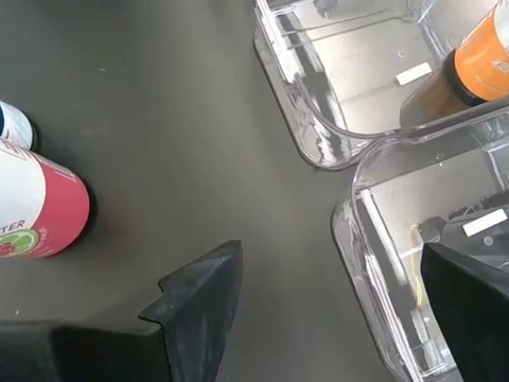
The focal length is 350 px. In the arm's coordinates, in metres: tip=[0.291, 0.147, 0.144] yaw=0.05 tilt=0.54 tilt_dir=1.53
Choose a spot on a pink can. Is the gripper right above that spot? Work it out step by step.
Pink can: pixel (19, 207)
Going straight down, the gripper lands at: (305, 253)
Error right in the image ≈ -0.152 m
Error up in the image ≈ 0.022 m
Image right, in the arm's axes = (cos(yaw), sin(yaw)) = (cos(0.05), sin(0.05)) = (0.999, 0.050)
Image up, in the arm's axes = (-sin(yaw), cos(yaw)) = (-0.050, 0.999)
Move = error right × image right + error up × image up = -0.152 × (0.999, 0.050) + 0.022 × (-0.050, 0.999) = (-0.153, 0.014) m
New position = tip + move = (0.291, 0.147) + (-0.153, 0.014) = (0.138, 0.161) m
Length of the move = √((-0.153)² + 0.014²) = 0.154 m
Lined up (within 0.02 m)? 0.154 ≥ 0.02, so no
